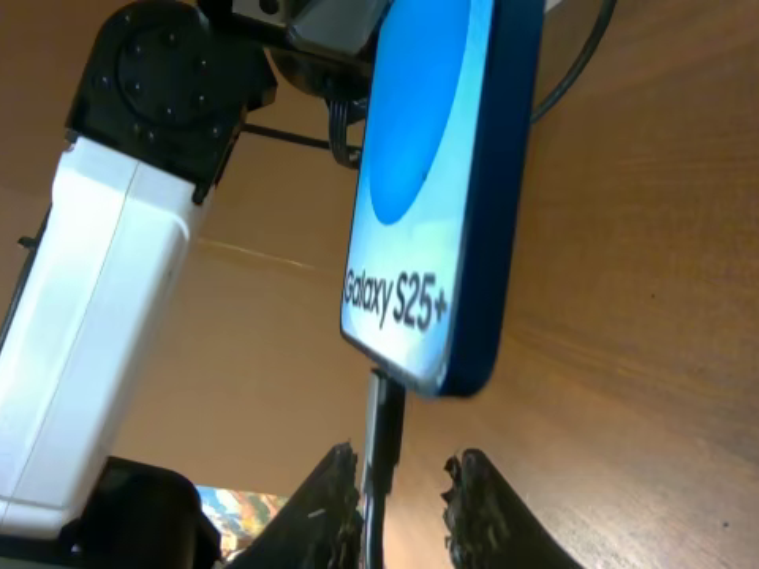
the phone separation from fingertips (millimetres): 59
